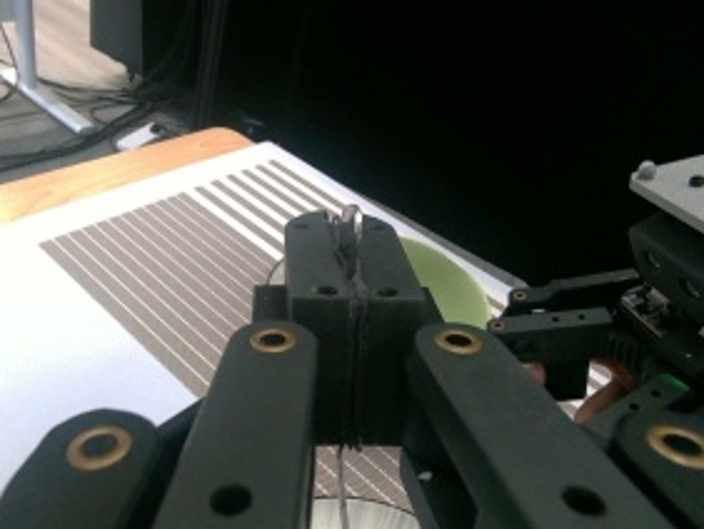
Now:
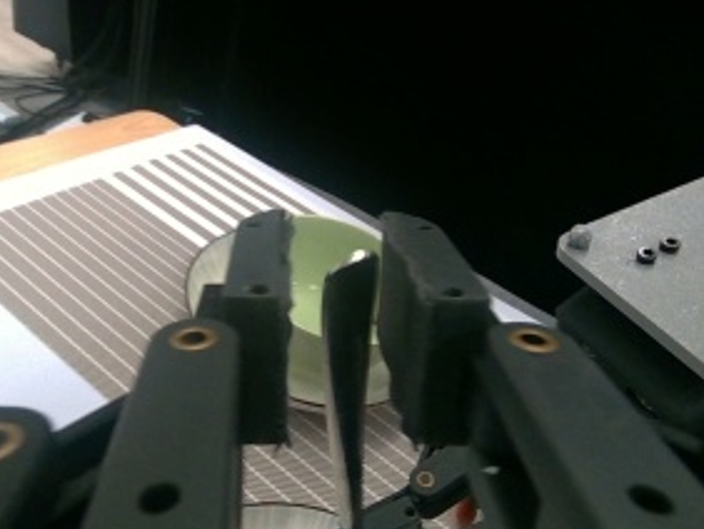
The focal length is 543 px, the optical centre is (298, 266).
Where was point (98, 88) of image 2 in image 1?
[166, 99]
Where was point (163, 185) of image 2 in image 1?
[240, 200]
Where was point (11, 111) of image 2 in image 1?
[86, 121]
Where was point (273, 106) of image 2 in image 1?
[334, 117]
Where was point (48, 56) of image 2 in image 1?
[120, 69]
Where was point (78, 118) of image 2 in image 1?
[147, 128]
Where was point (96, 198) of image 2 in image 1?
[180, 210]
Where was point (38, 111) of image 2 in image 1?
[110, 121]
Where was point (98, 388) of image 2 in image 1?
[188, 385]
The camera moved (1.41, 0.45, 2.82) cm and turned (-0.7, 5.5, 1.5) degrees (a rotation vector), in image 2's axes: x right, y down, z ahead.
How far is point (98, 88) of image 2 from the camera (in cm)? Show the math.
Same point in image 1: (166, 99)
Lens distortion: small
Without the rotation = (166, 99) rotated by (0.7, -5.5, -1.5) degrees = (104, 91)
Shift in x = 104 - 98 = 6 px, too small to triangulate
Depth by eye ~ 186.5 cm
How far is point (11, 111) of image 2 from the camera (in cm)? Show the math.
Same point in image 1: (86, 121)
Lens distortion: small
Without the rotation = (86, 121) rotated by (0.7, -5.5, -1.5) degrees = (18, 114)
Shift in x = 18 - 11 = 7 px, too small to triangulate
Depth by eye ~ 172.8 cm
